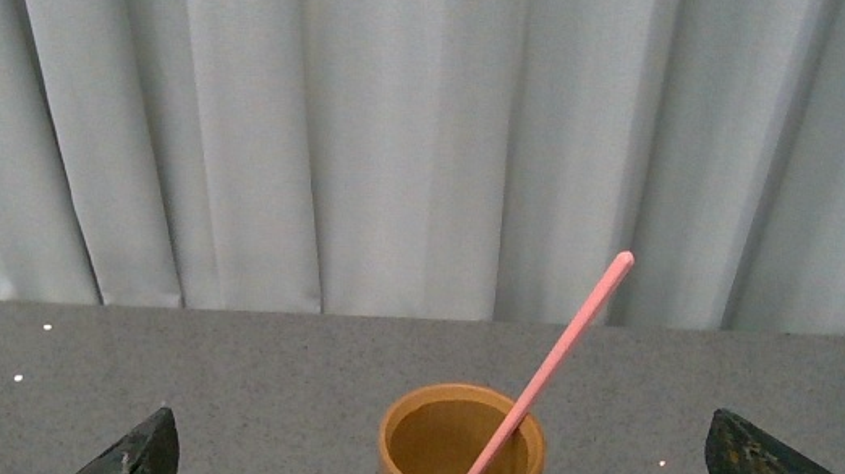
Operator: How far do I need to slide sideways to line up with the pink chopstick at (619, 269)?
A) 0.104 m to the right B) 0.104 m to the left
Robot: A
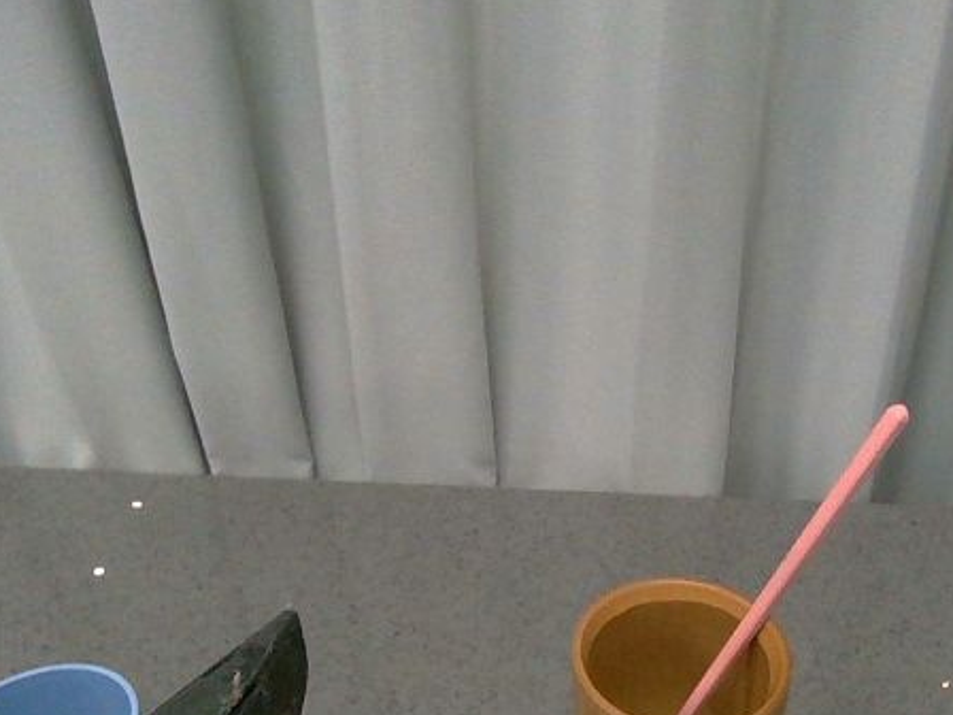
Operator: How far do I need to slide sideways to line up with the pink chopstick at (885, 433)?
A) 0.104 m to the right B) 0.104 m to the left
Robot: A
